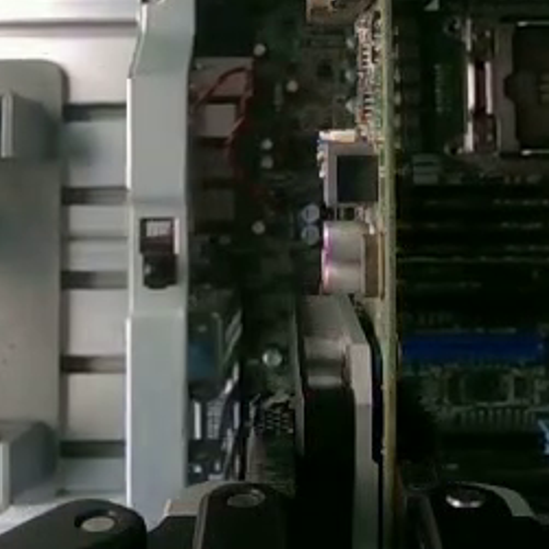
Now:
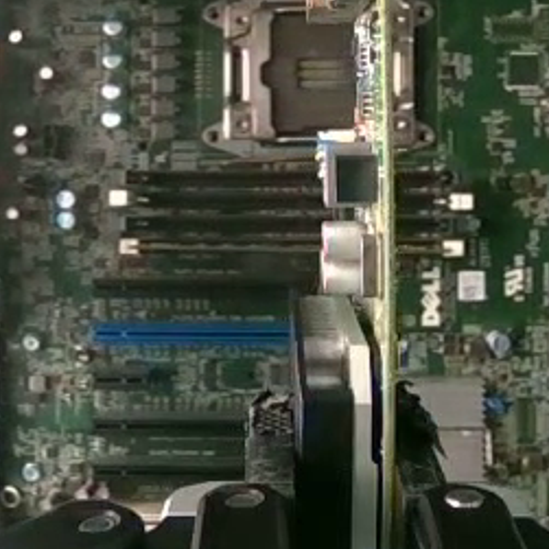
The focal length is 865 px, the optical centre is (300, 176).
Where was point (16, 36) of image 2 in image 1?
[260, 49]
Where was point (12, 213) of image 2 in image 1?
[258, 227]
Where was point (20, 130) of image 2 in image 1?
[267, 143]
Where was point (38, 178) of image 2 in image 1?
[281, 191]
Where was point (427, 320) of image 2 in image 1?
out of view
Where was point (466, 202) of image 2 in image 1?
out of view
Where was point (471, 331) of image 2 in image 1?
out of view
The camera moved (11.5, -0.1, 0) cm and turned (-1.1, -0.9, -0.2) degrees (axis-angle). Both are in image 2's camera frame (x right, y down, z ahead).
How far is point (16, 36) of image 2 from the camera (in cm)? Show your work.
Match in image 1: (260, 49)
Lens distortion: small
With the camera's turn undone = (260, 49) rotated by (1.1, 0.9, 0.2) degrees = (274, 32)
Disparity in x = 274 - 16 = 258 px
Pixels from centre = 274 - 300 = -26 px
Depth = (focal length × move right - pixels from centre × move ahead) / disparity = (865 × 11.5 - (-26) × 0) / 258 = (9947.5 - 0) / 258 = 9947.5 / 258 = 38.6 cm
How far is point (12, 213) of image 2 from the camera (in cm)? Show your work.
Match in image 1: (258, 227)
Lens distortion: small
With the camera's turn undone = (258, 227) rotated by (1.1, 0.9, 0.2) degrees = (271, 210)
Disparity in x = 271 - 12 = 259 px
Pixels from centre = 271 - 300 = -29 px
Depth = (focal length × move right - pixels from centre × move ahead) / disparity = (865 × 11.5 - (-29) × 0) / 259 = (9947.5 - 0) / 259 = 9947.5 / 259 = 38.4 cm
